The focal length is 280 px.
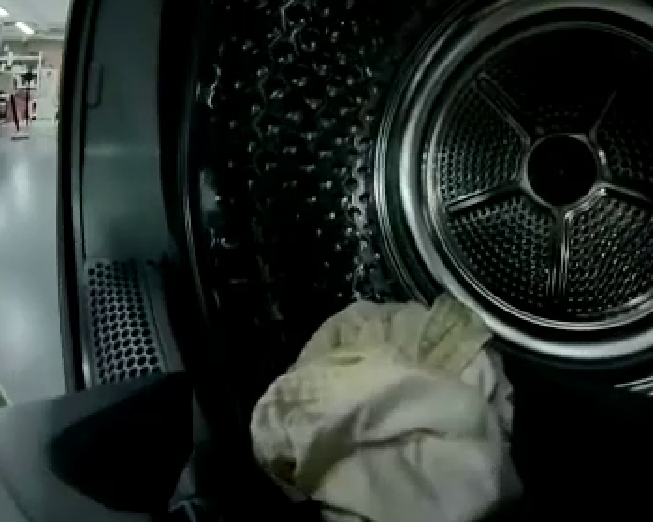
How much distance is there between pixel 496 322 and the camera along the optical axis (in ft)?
1.232

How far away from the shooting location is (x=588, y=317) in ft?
0.918

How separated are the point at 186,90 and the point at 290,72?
16.1 cm

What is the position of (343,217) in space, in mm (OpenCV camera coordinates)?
(27, -70, 455)

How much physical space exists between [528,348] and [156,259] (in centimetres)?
44.2

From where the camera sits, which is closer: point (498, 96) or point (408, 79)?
point (498, 96)

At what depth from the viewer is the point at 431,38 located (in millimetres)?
335

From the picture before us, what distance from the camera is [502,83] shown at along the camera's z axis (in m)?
0.319

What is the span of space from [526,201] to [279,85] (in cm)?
36.9

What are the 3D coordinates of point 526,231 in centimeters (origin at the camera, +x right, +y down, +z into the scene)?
(27.7, -3.8, 33.6)

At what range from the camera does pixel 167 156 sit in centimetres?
21.4

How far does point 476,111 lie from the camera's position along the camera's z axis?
14.17 inches

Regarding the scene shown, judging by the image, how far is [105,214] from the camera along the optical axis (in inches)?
7.00

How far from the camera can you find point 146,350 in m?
0.143

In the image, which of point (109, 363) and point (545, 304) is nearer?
point (109, 363)

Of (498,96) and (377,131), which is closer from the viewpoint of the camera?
(498,96)

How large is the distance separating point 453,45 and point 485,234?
296 millimetres

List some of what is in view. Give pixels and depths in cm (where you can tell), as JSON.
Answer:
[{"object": "cream cloth", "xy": [390, 448]}, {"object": "drum", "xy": [565, 169], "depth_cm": 27.8}]
